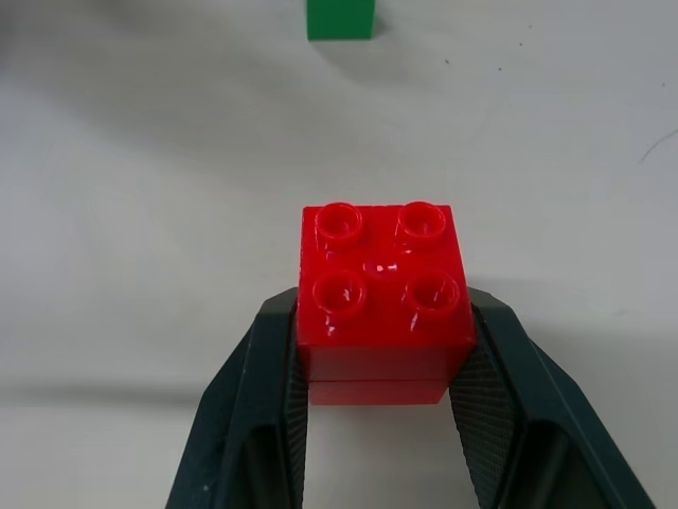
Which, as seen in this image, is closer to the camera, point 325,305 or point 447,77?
point 325,305

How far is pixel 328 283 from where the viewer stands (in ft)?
0.237

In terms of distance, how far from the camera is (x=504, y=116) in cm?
17.3

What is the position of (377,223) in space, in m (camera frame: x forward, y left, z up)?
(0.081, -0.008, 0.006)

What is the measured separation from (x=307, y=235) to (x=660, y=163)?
159mm

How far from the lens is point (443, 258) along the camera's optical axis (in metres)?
0.077

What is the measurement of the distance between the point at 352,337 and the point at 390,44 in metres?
0.166

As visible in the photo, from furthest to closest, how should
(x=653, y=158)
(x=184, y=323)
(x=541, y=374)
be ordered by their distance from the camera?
(x=653, y=158)
(x=184, y=323)
(x=541, y=374)

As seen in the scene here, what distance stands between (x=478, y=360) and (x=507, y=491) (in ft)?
0.066

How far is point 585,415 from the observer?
2.38 inches

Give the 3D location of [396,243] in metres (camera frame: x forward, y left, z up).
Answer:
(0.079, -0.011, 0.002)

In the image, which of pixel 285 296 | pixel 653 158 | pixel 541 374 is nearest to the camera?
pixel 541 374

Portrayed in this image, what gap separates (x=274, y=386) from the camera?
0.062 metres

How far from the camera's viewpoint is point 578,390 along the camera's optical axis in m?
0.063

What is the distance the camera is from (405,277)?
0.075 metres

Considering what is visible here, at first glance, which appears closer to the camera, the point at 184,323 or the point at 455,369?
the point at 455,369

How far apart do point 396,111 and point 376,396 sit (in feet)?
0.400

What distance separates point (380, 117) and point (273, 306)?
11.4cm

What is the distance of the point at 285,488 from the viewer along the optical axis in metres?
0.063

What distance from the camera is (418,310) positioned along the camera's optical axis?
0.227ft

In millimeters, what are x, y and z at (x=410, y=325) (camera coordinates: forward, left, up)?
(71, -13, -12)

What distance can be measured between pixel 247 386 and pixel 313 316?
16mm
